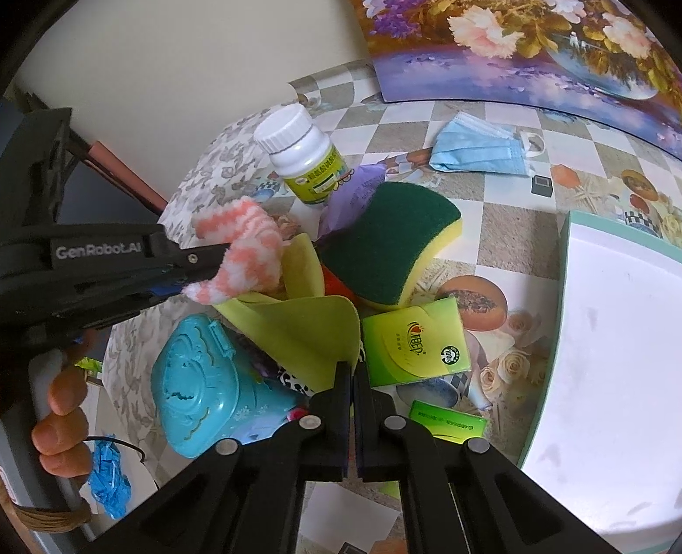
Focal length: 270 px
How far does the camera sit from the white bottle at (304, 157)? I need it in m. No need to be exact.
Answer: 0.21 meters
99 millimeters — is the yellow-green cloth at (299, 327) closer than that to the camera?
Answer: no
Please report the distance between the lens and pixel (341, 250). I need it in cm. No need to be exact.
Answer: 20 centimeters
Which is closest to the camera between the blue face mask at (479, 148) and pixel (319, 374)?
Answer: pixel (319, 374)
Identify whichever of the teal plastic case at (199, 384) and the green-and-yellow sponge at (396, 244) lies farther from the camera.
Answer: the green-and-yellow sponge
